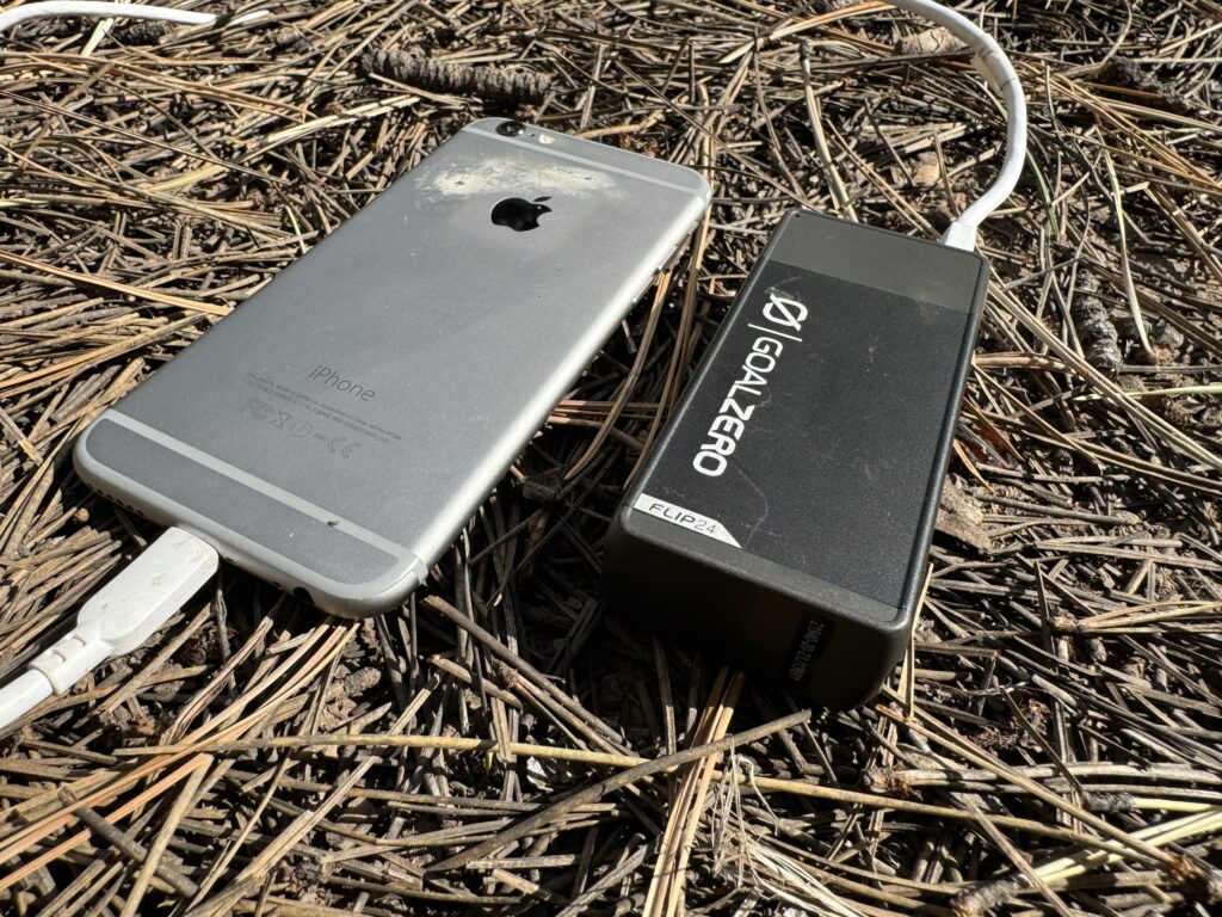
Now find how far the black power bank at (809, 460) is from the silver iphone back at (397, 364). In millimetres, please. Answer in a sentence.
As the crow flies, the silver iphone back at (397, 364) to the black power bank at (809, 460) is 84 mm.
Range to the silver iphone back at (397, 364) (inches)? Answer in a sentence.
Along the camera's viewing axis, the silver iphone back at (397, 364) is 9.2 in out.
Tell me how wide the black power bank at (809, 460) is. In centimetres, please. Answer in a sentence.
Width-wise, the black power bank at (809, 460) comes in at 4.8 cm.
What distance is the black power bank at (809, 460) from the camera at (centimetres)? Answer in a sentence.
The black power bank at (809, 460) sits 20.7 cm from the camera.
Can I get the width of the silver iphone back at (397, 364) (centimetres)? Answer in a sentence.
From the image, the width of the silver iphone back at (397, 364) is estimated at 5.9 cm.
